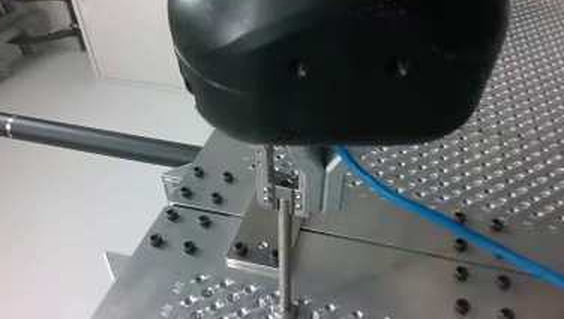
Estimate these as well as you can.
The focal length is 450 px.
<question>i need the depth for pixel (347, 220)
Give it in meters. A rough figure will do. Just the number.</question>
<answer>0.40</answer>
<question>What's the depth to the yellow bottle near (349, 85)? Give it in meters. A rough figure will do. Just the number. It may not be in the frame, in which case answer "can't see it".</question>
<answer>can't see it</answer>
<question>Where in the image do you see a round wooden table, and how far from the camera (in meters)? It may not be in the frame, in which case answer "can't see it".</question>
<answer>can't see it</answer>
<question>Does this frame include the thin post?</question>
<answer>Yes.</answer>
